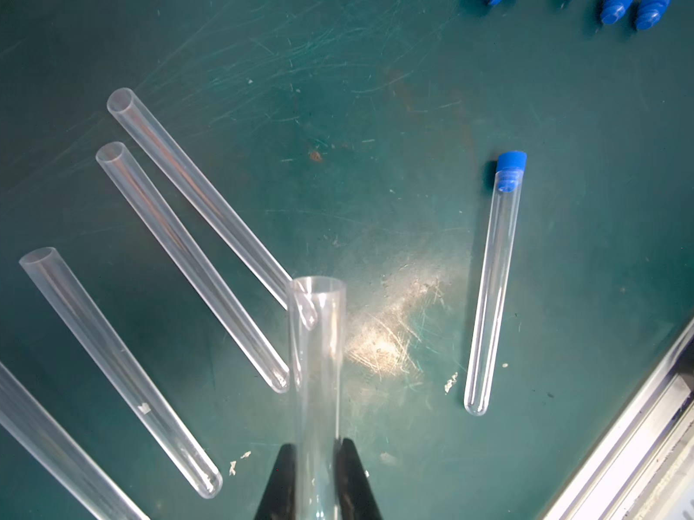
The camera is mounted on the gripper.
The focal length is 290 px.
Along the viewing direction, how far away is the surface at (407, 268), in cm? Number only.
19.0
For this image, determine the depth of the surface at (330, 445). Answer in cm. Number only.
16.9
Tell me which of the surface at (325, 140) and the surface at (587, 219) sits nearer to the lens.
surface at (325, 140)
Are the camera and the surface at (556, 501) separated by more than 10 centimetres? (Y/N)
Y
Tell me the distance between the camera and the surface at (496, 238). Answer in cm. Number only.
20.8
What is the distance between the camera and the surface at (585, 63), in cm? Number only.
22.4
